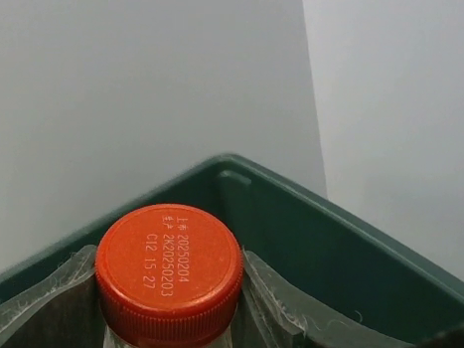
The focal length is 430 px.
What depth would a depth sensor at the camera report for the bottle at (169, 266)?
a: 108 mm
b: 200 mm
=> a
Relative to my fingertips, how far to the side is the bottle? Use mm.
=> 1 mm to the right.
